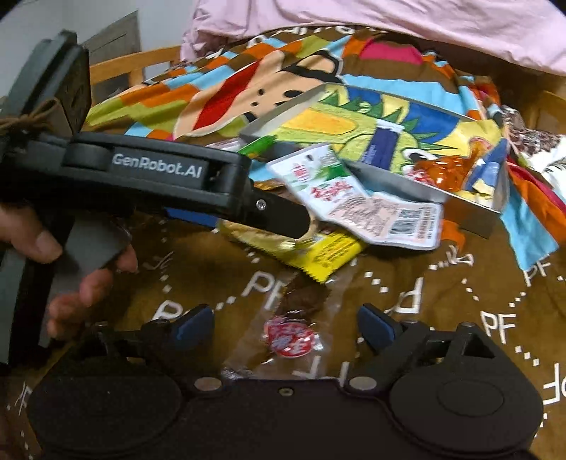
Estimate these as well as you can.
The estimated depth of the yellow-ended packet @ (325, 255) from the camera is 0.18 meters.
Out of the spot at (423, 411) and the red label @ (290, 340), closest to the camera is the spot at (423, 411).
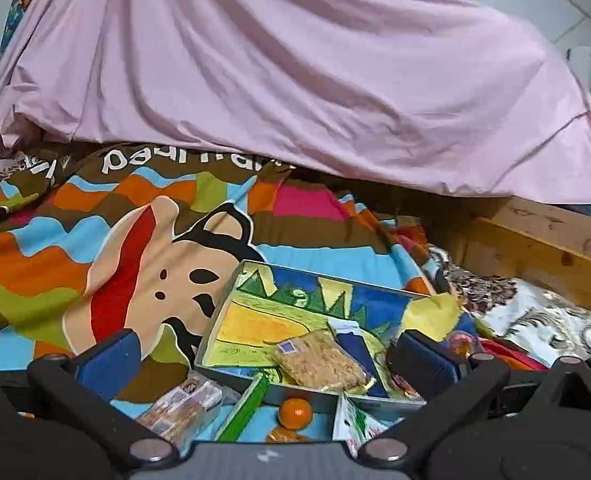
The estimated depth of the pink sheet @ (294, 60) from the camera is 0.79 meters.
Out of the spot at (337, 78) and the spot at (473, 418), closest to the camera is the spot at (473, 418).
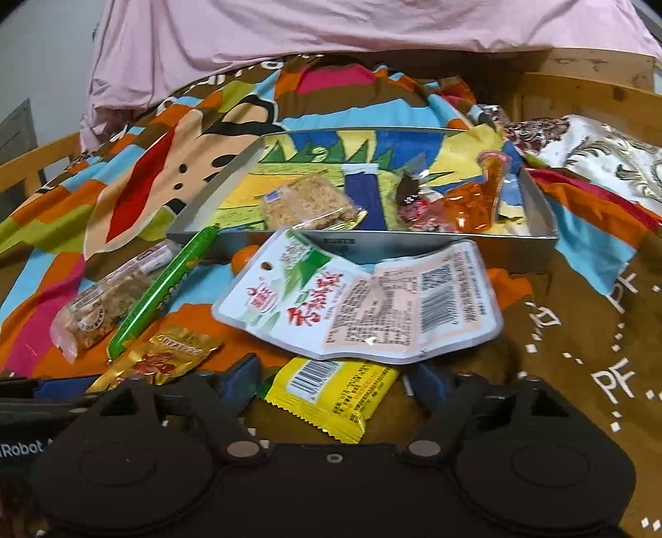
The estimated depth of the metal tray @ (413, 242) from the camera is 0.21 meters.
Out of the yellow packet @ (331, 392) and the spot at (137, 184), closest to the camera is the yellow packet @ (331, 392).
